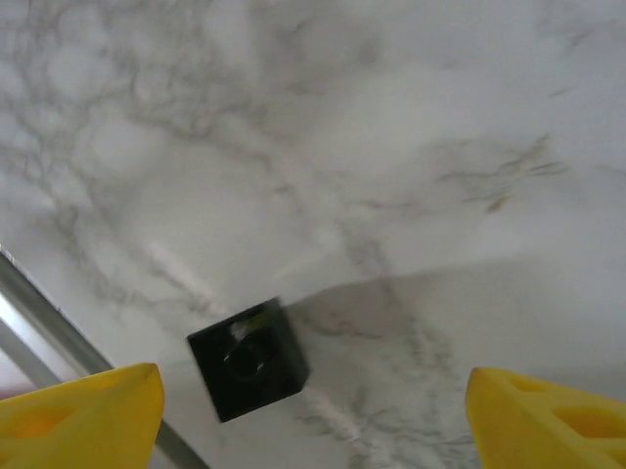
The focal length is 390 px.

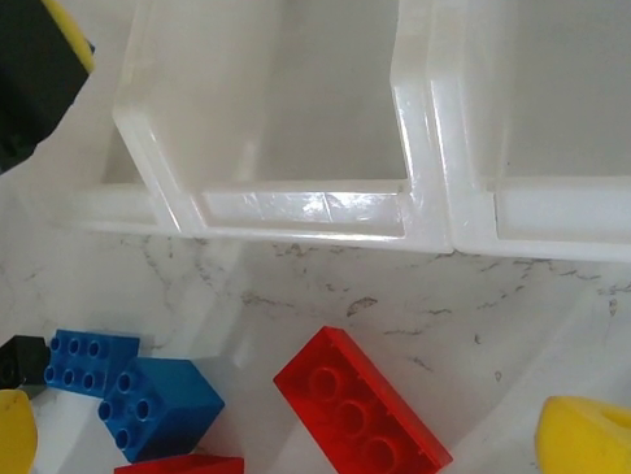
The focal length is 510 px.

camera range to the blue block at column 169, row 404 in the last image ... 21.0 cm
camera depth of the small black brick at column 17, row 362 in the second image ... 28.3 cm
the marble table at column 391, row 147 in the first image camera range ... 14.7 cm
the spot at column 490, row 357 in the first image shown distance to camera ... 13.9 cm
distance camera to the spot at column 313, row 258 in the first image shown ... 15.0 cm
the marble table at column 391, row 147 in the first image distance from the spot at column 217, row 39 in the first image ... 8.6 cm
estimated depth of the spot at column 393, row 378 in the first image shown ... 14.4 cm
